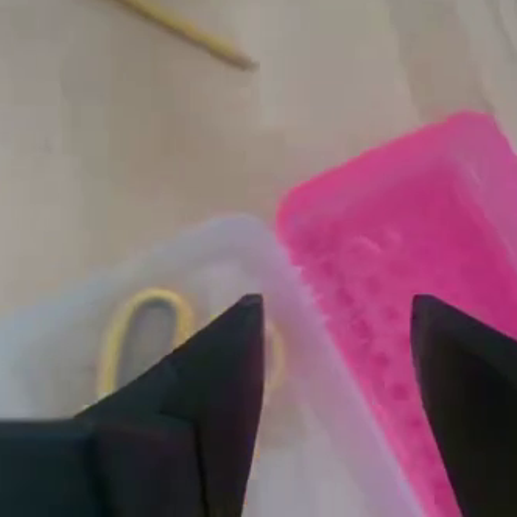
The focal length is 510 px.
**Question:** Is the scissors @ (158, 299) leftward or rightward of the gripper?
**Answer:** Left

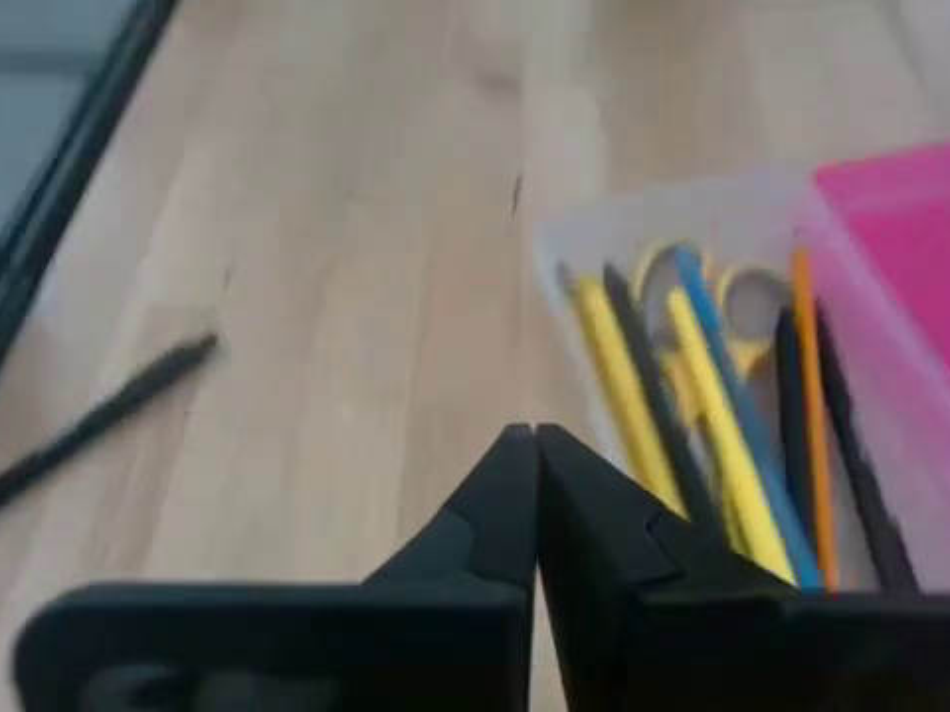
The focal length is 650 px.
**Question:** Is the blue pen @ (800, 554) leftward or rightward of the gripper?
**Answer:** Right

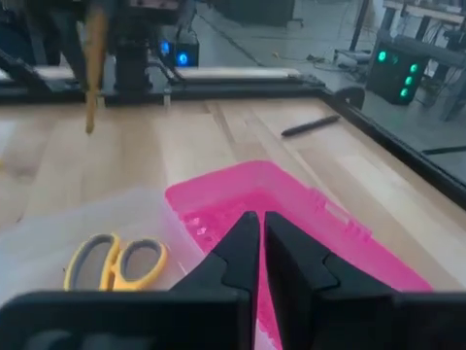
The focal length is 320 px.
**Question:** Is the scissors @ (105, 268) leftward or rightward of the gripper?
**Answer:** Left

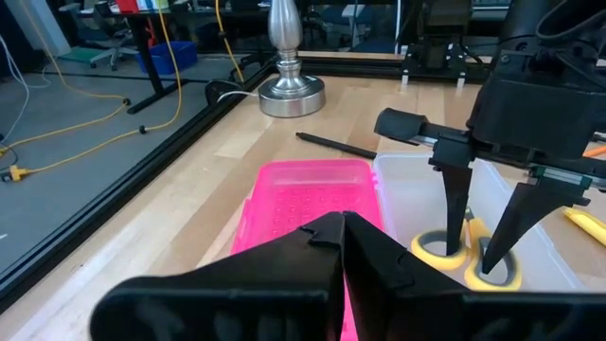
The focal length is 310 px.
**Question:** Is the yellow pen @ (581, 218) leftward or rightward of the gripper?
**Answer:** Right

